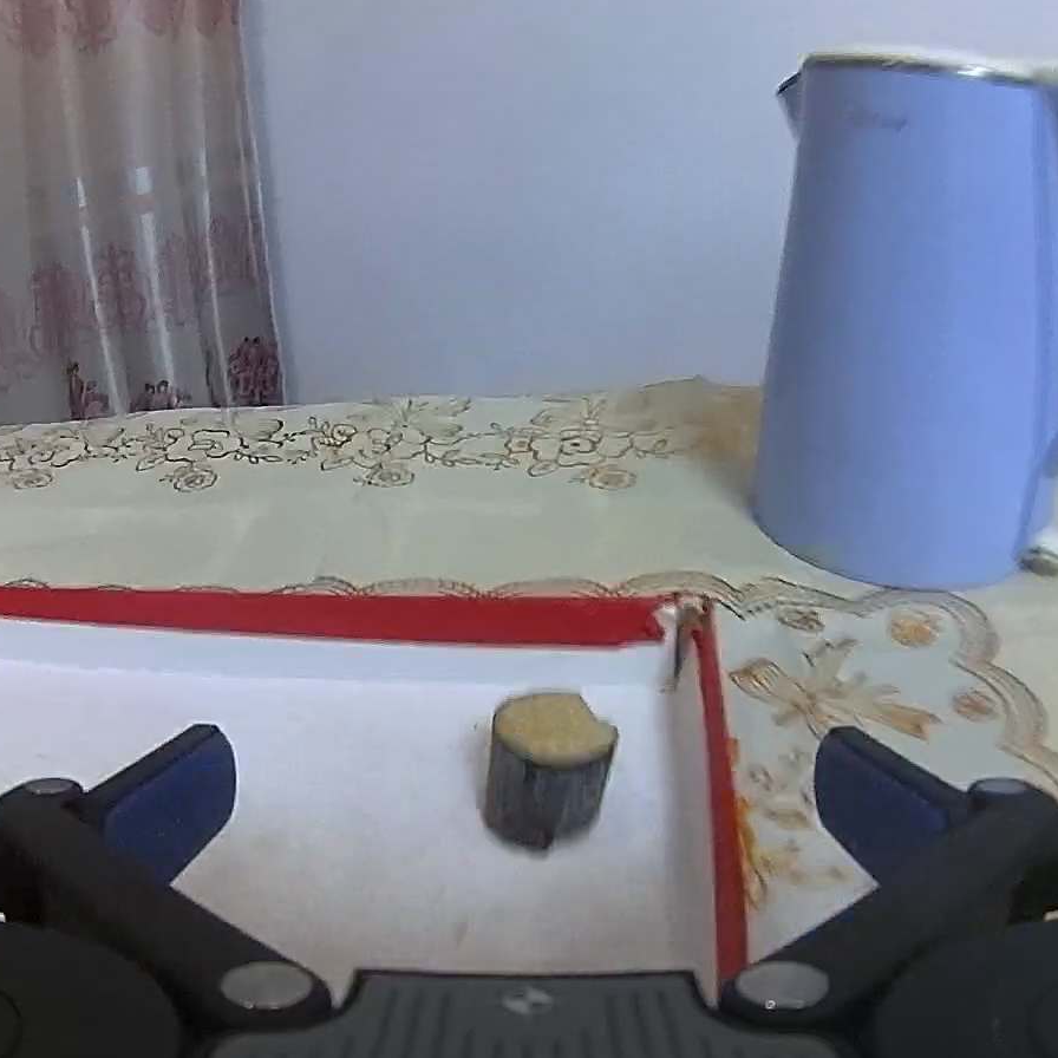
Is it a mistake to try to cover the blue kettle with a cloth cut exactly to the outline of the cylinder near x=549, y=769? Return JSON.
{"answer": "yes"}
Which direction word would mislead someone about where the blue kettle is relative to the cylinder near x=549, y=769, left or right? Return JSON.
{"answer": "left"}
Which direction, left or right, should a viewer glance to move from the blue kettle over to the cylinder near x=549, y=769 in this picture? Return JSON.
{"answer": "left"}
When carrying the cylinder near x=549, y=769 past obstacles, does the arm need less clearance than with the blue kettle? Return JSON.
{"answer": "yes"}
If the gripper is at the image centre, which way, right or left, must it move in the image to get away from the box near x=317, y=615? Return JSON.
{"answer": "right"}
